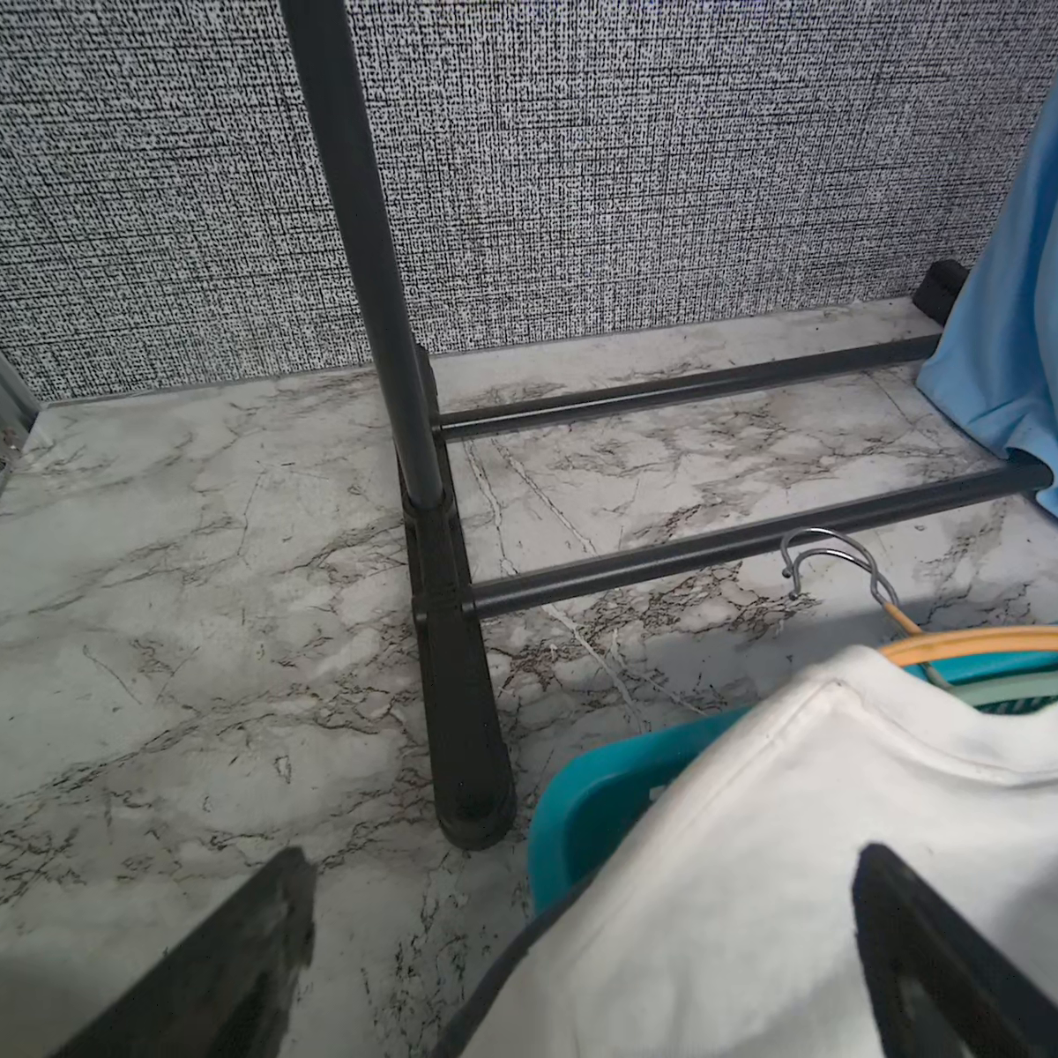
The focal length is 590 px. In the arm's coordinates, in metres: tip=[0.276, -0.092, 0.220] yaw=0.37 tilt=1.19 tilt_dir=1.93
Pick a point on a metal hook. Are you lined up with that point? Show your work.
Metal hook: pixel (883, 584)
Where the gripper would land if lowered straight down: (556, 950)
Offset right in the image ≈ 0.216 m
Offset up in the image ≈ 0.212 m
Image right, in the arm's axes = (cos(yaw), sin(yaw)) = (cos(0.37), sin(0.37)) = (0.932, 0.362)
Image up, in the arm's axes = (-sin(yaw), cos(yaw)) = (-0.362, 0.932)
Move = offset right × image right + offset up × image up = 0.216 × (0.932, 0.362) + 0.212 × (-0.362, 0.932) = (0.125, 0.276) m
Goal = tip + move = (0.276, -0.092) + (0.125, 0.276) = (0.401, 0.184) m
Length of the move = √(0.125² + 0.276²) = 0.303 m
Lined up (within 0.02 m)? 0.303 ≥ 0.02, so no
